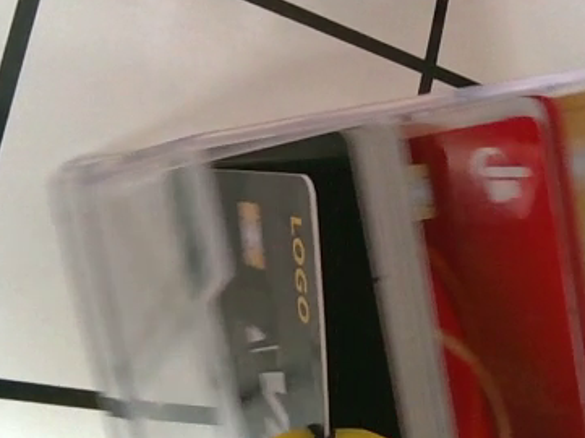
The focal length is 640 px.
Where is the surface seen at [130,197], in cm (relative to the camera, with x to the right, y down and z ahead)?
(-3.6, -0.5, 14.4)

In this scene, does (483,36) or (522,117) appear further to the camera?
(483,36)

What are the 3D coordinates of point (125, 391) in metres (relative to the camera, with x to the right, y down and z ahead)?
(-0.037, 0.039, 0.143)

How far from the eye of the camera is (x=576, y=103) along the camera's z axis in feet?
0.43

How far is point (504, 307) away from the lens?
0.381ft

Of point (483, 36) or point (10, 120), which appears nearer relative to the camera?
point (10, 120)

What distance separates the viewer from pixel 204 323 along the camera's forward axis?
0.15 metres

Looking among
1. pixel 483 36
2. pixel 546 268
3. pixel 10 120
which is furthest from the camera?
pixel 483 36

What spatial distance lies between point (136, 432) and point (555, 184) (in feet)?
0.34

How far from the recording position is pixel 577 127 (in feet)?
0.43

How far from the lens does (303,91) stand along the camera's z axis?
0.16 meters

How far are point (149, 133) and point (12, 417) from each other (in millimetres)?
67

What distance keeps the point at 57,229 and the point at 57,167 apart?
0.043 ft

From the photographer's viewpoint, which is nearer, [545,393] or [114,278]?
[545,393]

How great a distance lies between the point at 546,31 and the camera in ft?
0.64

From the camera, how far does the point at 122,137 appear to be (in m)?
0.14

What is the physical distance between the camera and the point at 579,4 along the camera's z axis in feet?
0.66

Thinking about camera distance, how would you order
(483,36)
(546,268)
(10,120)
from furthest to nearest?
(483,36) → (10,120) → (546,268)

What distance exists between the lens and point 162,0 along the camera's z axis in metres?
0.15

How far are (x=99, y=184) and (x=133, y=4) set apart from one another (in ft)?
0.14

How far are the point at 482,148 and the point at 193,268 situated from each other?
71mm

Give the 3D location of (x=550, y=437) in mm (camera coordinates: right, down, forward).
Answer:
(47, 40, 114)

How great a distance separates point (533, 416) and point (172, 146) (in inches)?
3.73
